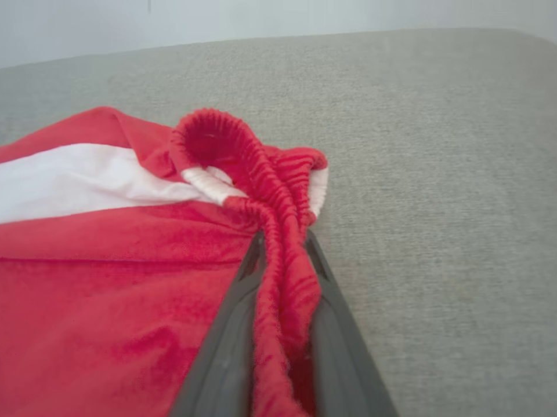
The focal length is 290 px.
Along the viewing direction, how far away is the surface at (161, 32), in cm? 45cm
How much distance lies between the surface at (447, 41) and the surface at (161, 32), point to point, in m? 0.40m
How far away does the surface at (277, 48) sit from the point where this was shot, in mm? 269mm
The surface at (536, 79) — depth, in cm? 21cm
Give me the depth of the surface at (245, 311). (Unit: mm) 71mm
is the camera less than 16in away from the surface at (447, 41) yes
